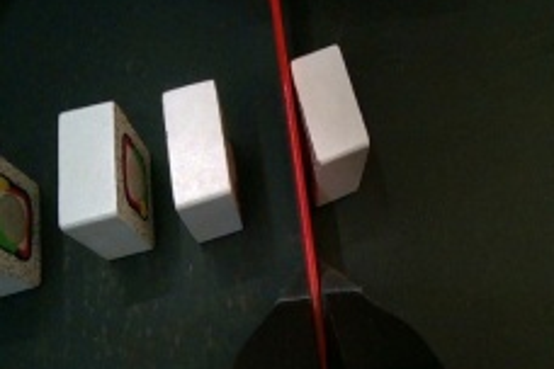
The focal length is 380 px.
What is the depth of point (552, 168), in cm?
18.2
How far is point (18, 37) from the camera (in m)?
0.201
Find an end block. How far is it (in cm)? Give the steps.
Pixel: (329, 122)
Edge pixels: (304, 129), (359, 118)
Size in the image = √((359 - 304)² + (129 - 118)²) = 56 px
Actual size ≈ 2.1 cm
Depth = focal length · actual size / size in the image = 380 · 2.1 / 56 = 14.2 cm
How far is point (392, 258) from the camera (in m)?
0.171
